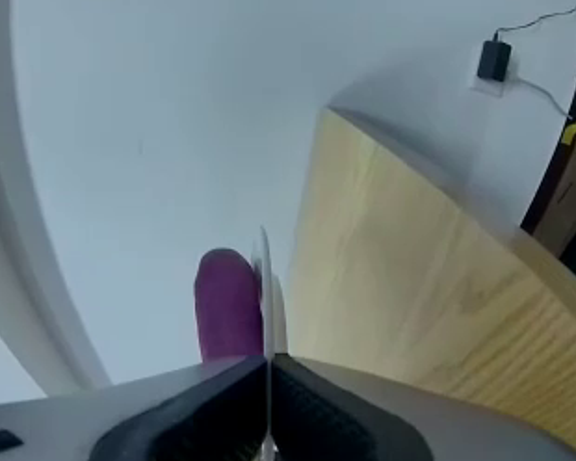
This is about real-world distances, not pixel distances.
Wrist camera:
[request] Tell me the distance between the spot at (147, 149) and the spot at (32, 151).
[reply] About 27.8 cm.
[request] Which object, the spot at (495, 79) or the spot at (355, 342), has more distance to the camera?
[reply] The spot at (495, 79).
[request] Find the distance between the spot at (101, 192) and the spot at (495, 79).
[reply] They're about 81.8 cm apart.
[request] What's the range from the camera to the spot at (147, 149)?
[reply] That's 49.0 cm.
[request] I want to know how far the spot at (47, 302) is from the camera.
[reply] It's 68.7 cm away.
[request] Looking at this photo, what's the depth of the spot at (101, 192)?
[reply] Estimated at 52.5 cm.
